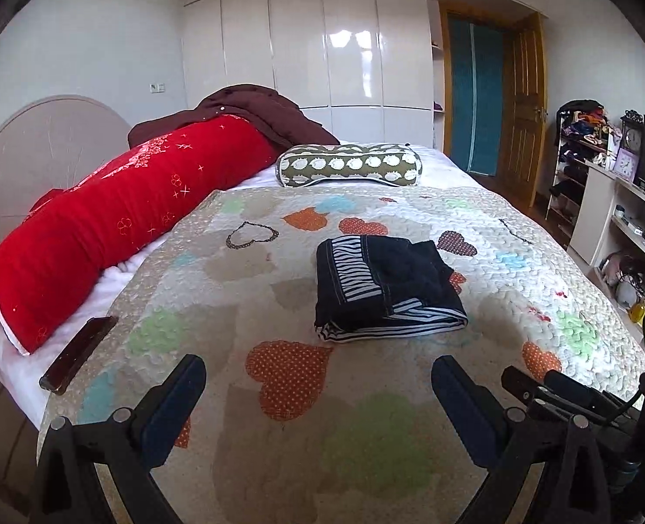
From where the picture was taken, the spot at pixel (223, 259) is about 424 millimeters away.
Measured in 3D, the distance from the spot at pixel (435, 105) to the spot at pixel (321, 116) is 1166 millimeters.
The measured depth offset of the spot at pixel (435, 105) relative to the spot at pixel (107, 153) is 978 millimeters.
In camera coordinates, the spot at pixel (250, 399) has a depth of 217 millimeters.
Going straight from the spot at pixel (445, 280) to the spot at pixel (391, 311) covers 93 millimeters.
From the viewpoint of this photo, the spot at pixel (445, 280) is 300 millimeters away.
